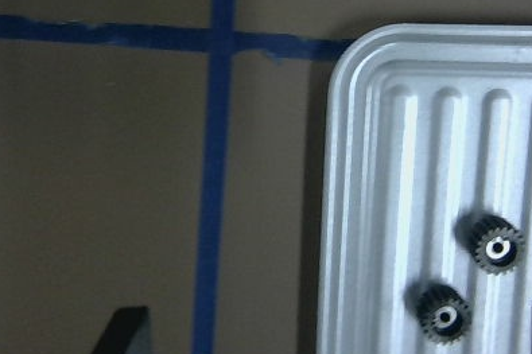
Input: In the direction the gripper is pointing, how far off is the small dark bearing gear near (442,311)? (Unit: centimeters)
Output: The small dark bearing gear near (442,311) is 9.8 cm ahead.
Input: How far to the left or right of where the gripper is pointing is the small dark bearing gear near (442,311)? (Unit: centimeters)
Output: About 5.1 cm to the right, I think.
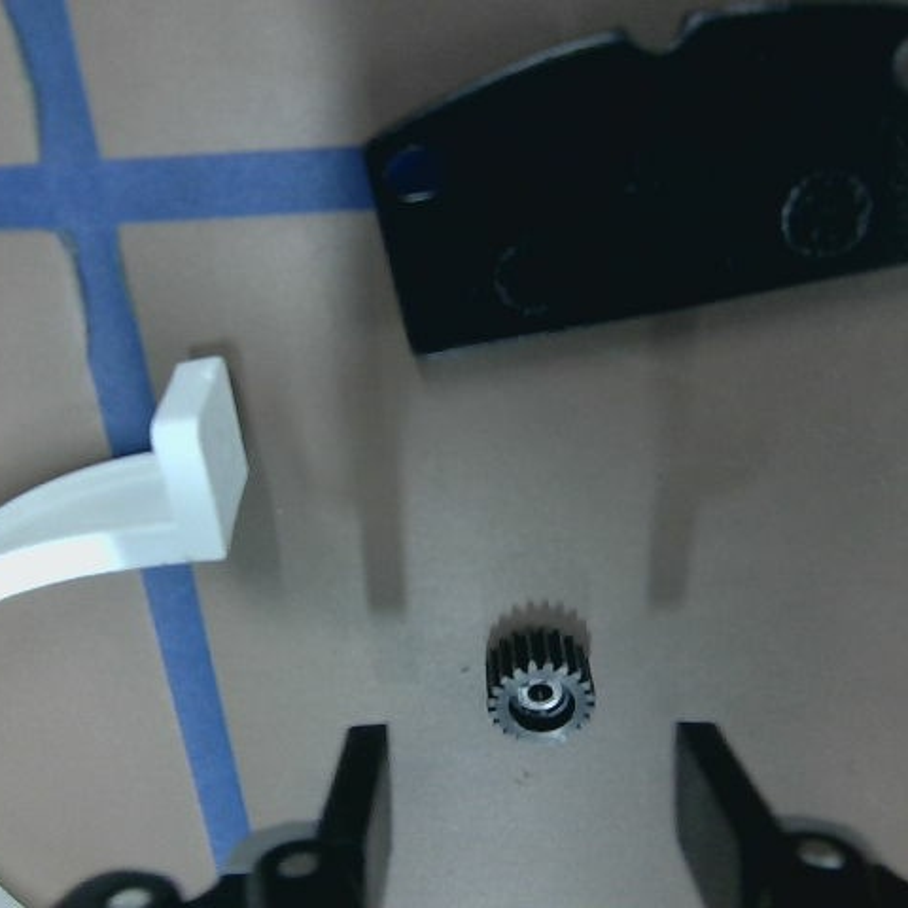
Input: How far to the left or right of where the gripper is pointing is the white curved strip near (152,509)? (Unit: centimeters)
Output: About 6.3 cm to the left, I think.
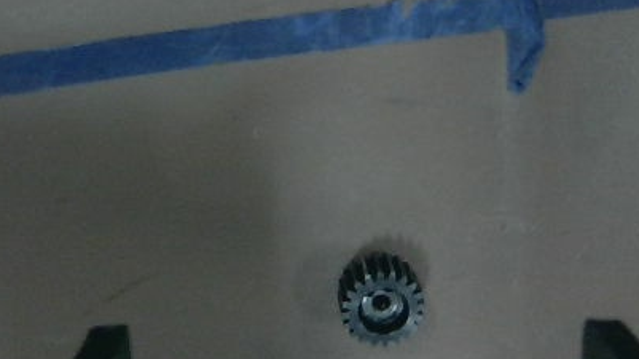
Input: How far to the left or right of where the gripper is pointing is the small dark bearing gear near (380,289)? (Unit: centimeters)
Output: About 0.9 cm to the right, I think.
